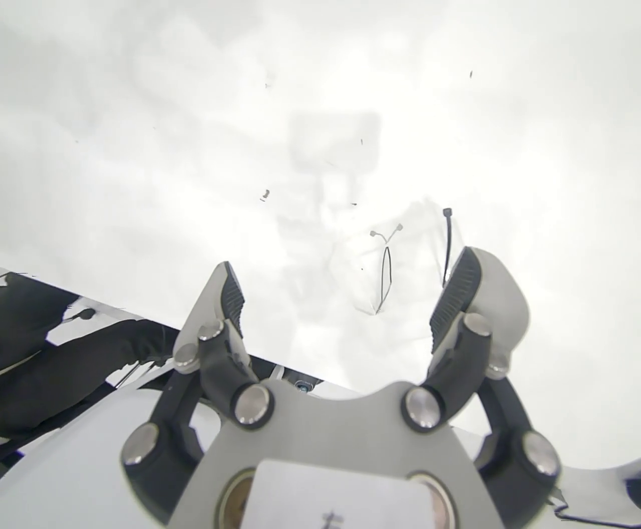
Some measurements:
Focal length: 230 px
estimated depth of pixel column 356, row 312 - 9.2 inches
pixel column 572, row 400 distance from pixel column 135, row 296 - 20.2 inches
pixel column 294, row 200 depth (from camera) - 7.6 inches
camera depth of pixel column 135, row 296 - 10.4 inches
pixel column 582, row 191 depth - 6.4 inches
